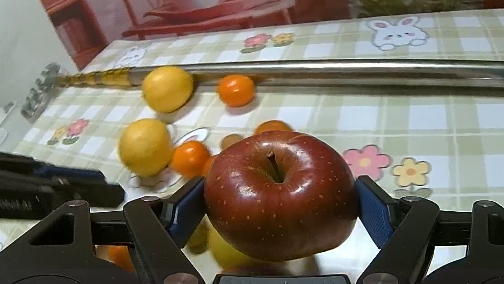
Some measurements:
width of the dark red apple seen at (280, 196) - 5.6 cm
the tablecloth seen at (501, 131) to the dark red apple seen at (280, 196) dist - 23.7 cm
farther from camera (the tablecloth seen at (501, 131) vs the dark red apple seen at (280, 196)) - the tablecloth
